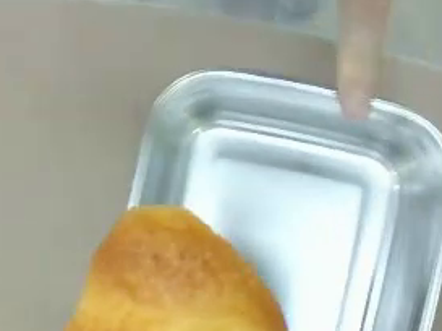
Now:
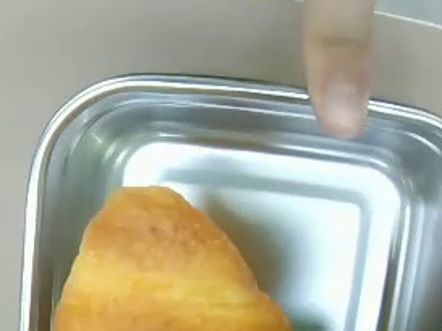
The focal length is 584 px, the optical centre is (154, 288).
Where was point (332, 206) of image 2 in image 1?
[341, 188]
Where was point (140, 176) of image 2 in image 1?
[204, 152]
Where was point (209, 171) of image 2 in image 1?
[254, 154]
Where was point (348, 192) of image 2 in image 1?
[353, 178]
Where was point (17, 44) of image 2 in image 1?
[119, 48]
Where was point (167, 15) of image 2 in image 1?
[233, 41]
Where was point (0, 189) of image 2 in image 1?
[94, 153]
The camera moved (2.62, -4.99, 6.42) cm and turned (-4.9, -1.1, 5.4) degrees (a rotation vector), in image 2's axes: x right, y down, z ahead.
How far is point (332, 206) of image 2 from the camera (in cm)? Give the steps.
Match in image 1: (341, 188)
Lens distortion: too large to triangulate
Depth ≈ 19.3 cm
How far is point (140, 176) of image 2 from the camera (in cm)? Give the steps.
Match in image 1: (204, 152)
Lens distortion: small
Without the rotation = (204, 152) rotated by (4.9, 1.1, -5.4) degrees = (201, 93)
Disparity in y = 93 - 176 = -83 px
Pixels from centre = 93 - 288 = -195 px
Depth = (focal length · move down - pixels from centre · move ahead) / disparity = (584 · (-4.99) - (-195) · 6.42) / (-83) = (-2914.16 - (-1251.9)) / (-83) = -1662.26 / (-83) = 20.0 cm
